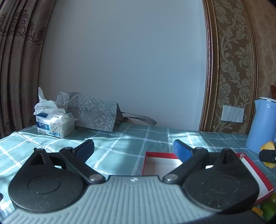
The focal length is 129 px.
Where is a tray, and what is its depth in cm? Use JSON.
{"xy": [155, 154], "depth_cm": 31.0}
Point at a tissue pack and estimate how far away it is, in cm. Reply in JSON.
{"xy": [54, 123], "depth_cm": 37.2}
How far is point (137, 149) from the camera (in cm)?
38.7
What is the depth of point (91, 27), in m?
0.734
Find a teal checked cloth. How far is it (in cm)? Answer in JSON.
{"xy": [120, 146], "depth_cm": 39.8}
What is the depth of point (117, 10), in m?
0.681
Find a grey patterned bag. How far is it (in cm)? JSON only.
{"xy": [93, 114], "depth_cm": 49.8}
